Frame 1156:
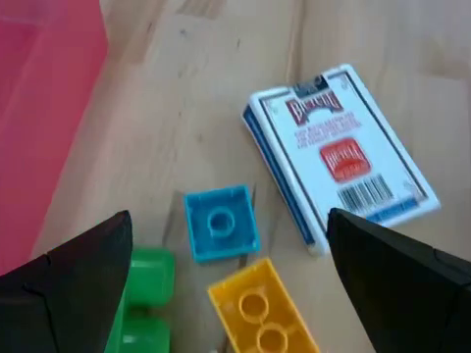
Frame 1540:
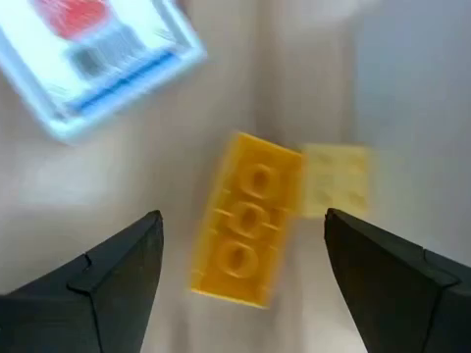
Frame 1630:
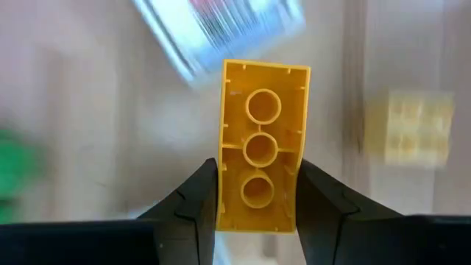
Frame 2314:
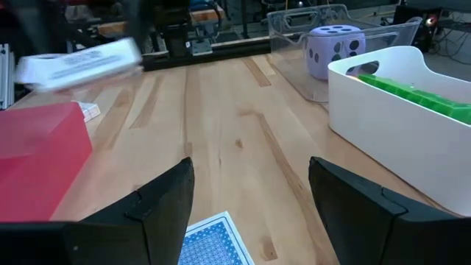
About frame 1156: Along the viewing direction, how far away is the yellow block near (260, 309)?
~14.0 cm
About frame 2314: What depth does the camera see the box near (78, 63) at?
~16.1 cm
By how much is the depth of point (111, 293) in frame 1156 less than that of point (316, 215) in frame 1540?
5.3 cm
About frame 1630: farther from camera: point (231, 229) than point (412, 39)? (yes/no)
no
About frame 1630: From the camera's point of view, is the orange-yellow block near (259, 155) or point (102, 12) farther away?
point (102, 12)
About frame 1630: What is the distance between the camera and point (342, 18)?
~13.1 cm
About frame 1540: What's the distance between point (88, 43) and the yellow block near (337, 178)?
~11.1 cm
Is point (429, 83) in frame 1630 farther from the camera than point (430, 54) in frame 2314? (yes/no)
no
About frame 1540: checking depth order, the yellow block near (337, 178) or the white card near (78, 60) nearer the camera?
the white card
